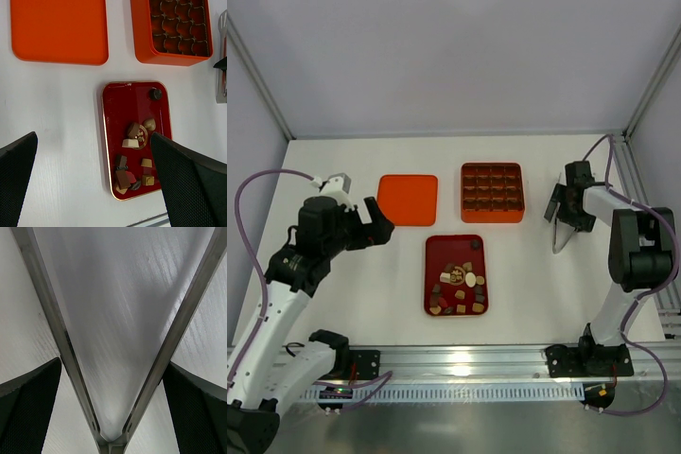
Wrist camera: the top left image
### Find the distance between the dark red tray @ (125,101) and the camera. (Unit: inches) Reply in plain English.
About 15.8 inches.

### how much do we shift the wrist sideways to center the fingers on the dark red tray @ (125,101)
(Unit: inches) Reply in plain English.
2.6 inches right.

